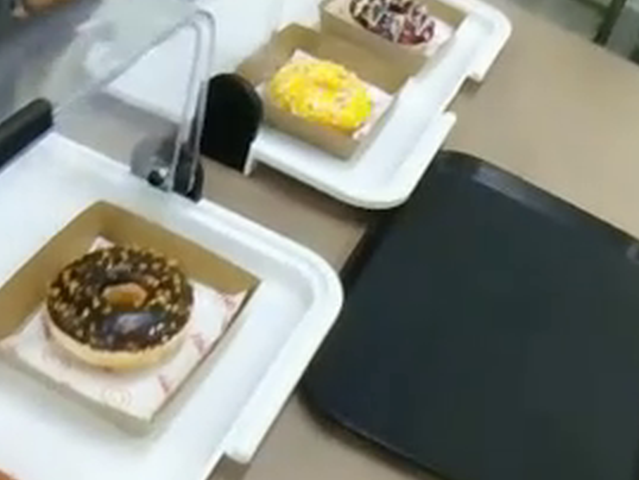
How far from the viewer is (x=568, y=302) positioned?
0.682 metres

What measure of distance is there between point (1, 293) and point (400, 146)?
0.393m

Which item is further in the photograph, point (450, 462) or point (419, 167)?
point (419, 167)

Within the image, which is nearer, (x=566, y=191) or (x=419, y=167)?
(x=419, y=167)

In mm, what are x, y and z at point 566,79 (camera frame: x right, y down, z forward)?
(291, -193, 981)

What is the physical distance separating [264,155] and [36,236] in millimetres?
195

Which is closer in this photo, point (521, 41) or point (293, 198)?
point (293, 198)

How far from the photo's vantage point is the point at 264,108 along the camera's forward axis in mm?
735

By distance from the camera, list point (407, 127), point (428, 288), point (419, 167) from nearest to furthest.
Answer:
point (428, 288) → point (419, 167) → point (407, 127)

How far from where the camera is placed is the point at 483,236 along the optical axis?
71.6 cm

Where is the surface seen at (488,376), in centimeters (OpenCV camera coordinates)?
(12.1, 9.5, 59.9)

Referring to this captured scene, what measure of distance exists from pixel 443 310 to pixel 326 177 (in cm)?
14.1

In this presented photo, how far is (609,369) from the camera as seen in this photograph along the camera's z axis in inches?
25.17

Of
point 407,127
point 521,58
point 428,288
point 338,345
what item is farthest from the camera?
point 521,58

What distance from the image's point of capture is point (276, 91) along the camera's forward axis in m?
0.742

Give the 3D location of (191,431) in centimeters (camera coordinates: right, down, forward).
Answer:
(-7.6, 11.3, 49.9)

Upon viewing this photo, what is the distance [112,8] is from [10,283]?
0.180m

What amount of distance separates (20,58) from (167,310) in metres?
0.182

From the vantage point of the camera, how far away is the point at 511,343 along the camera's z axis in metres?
0.632

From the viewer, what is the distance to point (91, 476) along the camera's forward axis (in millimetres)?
459

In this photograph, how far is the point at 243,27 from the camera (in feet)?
2.168

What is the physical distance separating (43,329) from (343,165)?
306mm

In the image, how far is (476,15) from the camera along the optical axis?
0.986m
